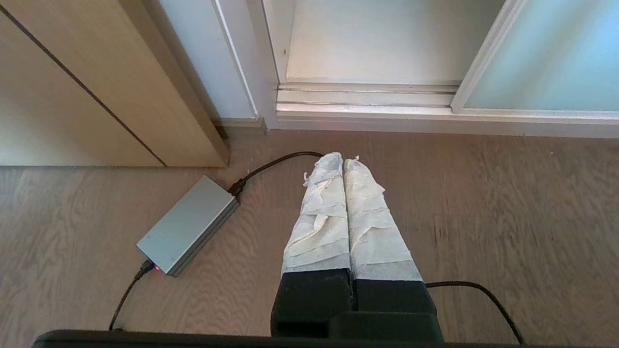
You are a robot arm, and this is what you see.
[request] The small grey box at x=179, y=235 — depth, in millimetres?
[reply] 679 millimetres from the camera.
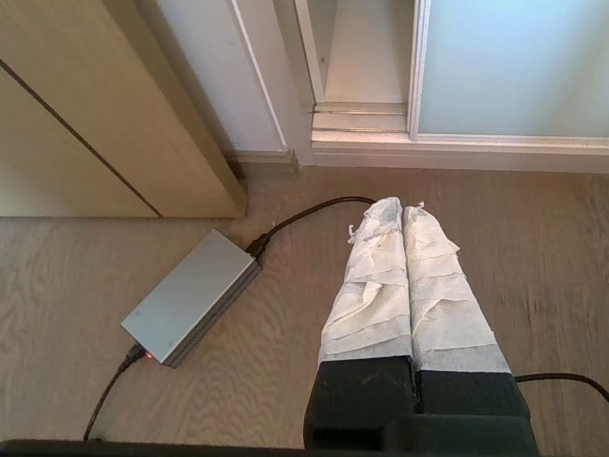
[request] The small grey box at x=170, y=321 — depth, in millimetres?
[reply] 672 millimetres from the camera.
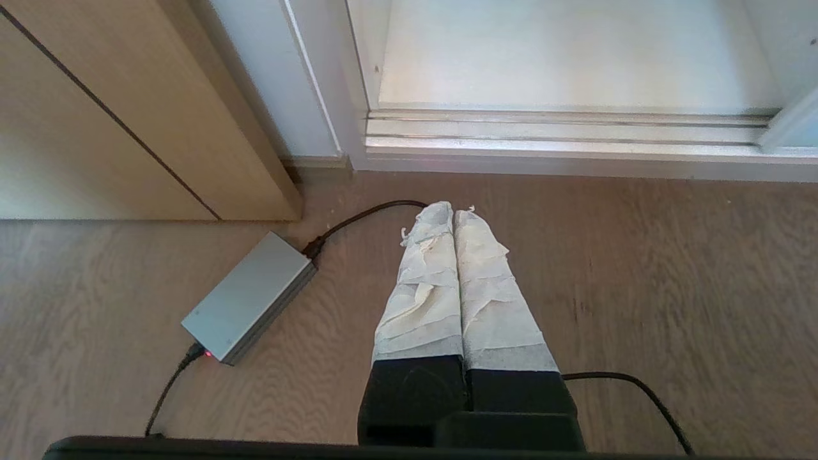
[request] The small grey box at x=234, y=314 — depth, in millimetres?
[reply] 678 millimetres from the camera.
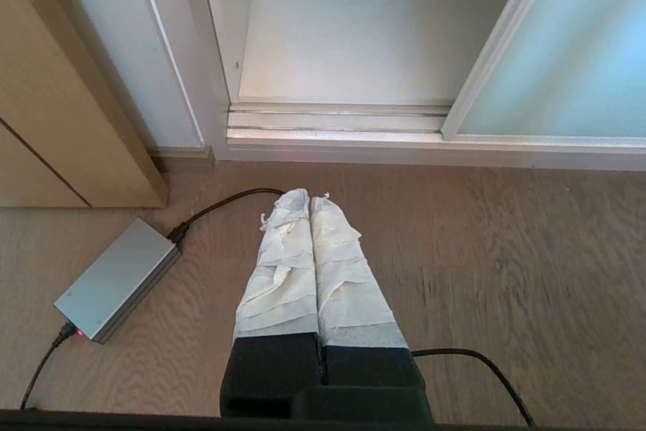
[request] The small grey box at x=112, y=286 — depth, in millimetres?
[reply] 684 millimetres from the camera.
